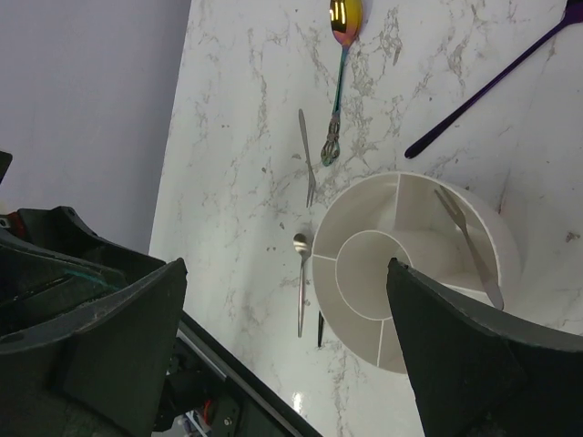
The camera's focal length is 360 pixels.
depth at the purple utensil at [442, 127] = 33.1 centimetres
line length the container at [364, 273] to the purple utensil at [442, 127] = 16.5 centimetres
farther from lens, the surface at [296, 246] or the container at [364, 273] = the surface at [296, 246]
